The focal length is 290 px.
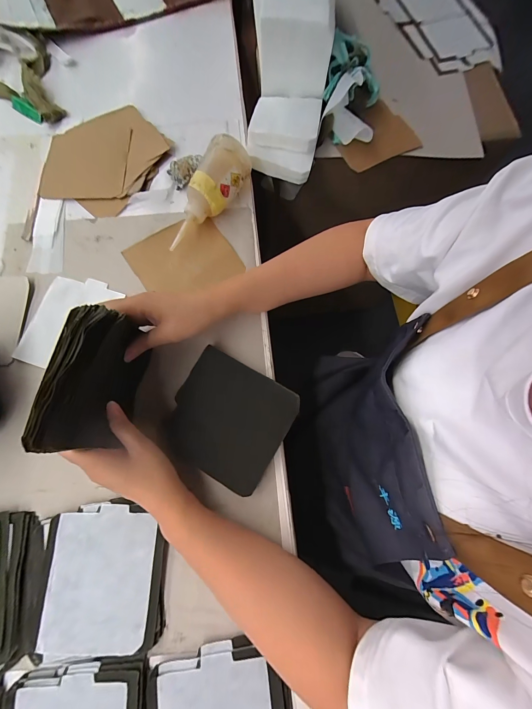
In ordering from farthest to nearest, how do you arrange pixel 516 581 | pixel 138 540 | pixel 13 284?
pixel 13 284 → pixel 138 540 → pixel 516 581

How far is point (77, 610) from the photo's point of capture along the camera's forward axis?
300 millimetres

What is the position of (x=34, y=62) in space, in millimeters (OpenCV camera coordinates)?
(-420, -529, 521)

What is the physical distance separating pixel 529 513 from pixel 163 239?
463 mm

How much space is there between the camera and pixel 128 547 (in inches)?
12.22

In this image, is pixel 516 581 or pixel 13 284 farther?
pixel 13 284

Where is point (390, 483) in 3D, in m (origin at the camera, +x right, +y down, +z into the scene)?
(0.118, 0.122, 0.272)

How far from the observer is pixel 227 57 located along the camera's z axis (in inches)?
20.52

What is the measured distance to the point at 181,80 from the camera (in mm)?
581

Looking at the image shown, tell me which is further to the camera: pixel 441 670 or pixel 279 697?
pixel 279 697

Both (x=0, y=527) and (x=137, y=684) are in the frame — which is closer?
(x=137, y=684)

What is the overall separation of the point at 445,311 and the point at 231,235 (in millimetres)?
299

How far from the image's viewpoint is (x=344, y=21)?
678 millimetres

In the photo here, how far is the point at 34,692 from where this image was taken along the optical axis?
0.281 meters

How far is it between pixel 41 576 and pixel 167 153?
0.589 m

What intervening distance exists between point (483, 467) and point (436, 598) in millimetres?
111

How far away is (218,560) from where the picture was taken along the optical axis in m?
0.273

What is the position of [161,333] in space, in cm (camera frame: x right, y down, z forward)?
(-11.7, -2.4, 32.3)

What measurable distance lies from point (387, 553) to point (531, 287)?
0.862 feet

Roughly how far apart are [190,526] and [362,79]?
682mm

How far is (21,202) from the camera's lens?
0.433 m

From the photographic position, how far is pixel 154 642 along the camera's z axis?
0.963 feet

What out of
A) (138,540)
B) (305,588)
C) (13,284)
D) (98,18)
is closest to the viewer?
(305,588)
